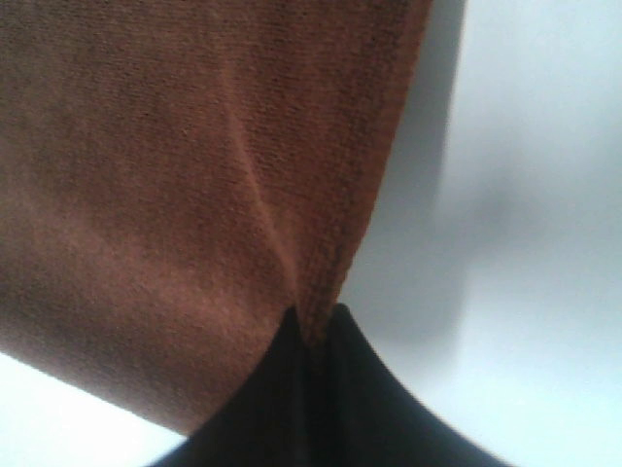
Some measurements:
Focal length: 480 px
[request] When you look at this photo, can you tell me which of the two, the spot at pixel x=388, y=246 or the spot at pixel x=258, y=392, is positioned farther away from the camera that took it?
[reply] spot at pixel x=388, y=246
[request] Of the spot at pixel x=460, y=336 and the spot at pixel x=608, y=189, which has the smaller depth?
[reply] spot at pixel x=608, y=189
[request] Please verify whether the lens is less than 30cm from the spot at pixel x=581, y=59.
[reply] yes
